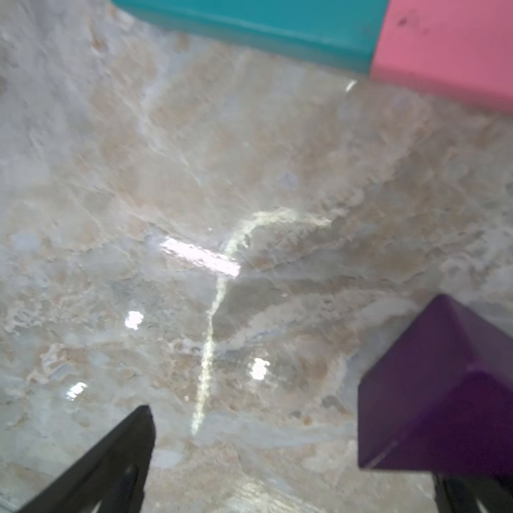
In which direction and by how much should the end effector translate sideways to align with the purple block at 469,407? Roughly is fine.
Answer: 4 cm to the right.
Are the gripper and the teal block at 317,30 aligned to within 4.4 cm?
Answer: No.
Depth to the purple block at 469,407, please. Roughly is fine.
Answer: 6 cm.
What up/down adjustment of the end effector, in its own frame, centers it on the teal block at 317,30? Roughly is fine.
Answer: 10 cm up.
